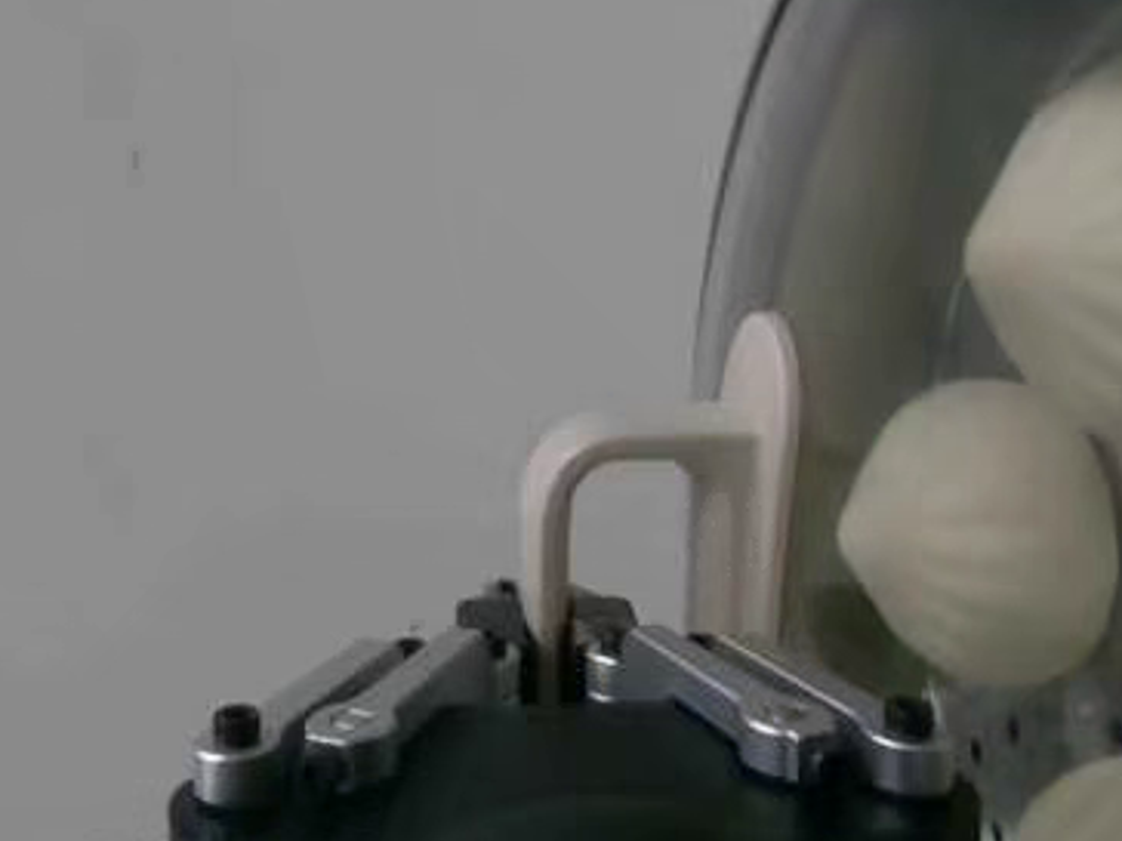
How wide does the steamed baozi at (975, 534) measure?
The real-world width of the steamed baozi at (975, 534) is close to 6.4 centimeters.
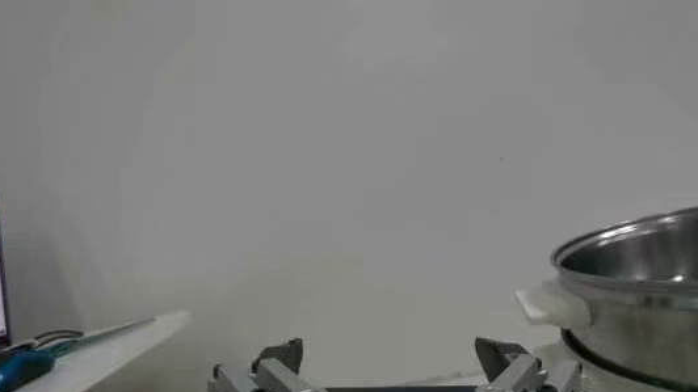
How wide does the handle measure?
The real-world width of the handle is close to 5.4 centimeters.
